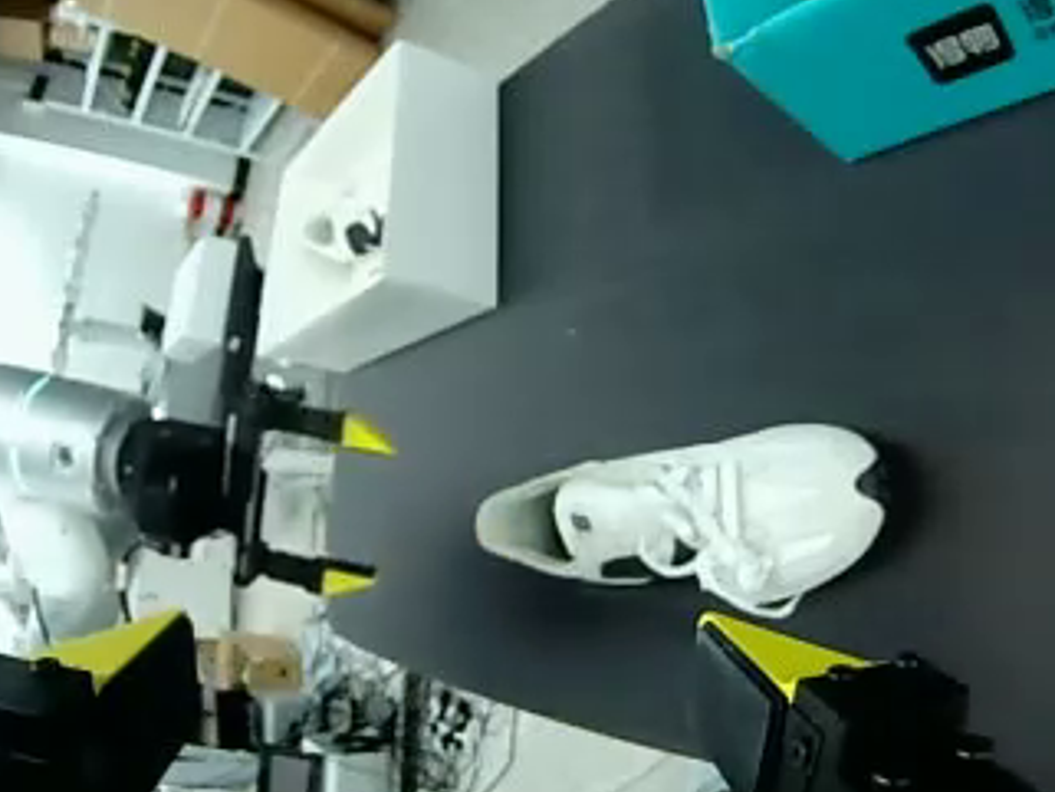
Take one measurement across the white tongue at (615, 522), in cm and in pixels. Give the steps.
Physical size ≈ 6.9 cm
Edges: (557, 522), (662, 522)
Apparent size = 662 - 557 = 105 px
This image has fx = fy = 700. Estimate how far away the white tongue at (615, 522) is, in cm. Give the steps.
Distance from the camera = focal length * physical size / apparent size = 700 * 6.9 / 105 = 46.0 cm
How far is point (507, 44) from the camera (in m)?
2.347
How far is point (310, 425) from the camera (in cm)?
45.0
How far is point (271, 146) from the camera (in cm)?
477.8
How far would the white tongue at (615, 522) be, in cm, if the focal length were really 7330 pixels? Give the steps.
Distance from the camera = focal length * physical size / apparent size = 7330 * 6.9 / 105 = 481.7 cm
